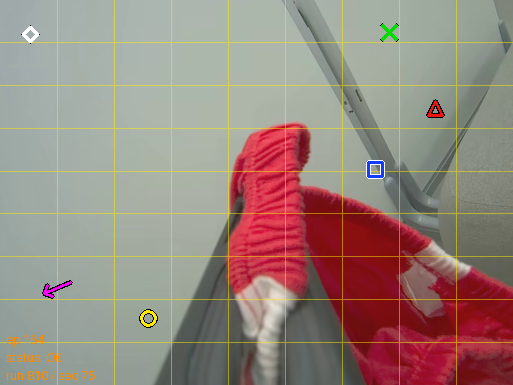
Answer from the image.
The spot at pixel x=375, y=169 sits 72.6 cm from the camera.
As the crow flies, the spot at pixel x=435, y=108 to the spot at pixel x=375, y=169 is 31.7 cm.
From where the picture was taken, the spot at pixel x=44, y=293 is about 39.2 cm away.
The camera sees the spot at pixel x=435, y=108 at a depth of 82.2 cm.
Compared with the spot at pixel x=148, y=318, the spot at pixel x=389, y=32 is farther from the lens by 22.8 cm.
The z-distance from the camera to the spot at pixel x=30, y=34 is 34.8 cm.
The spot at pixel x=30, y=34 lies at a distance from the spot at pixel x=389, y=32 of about 77.8 cm.
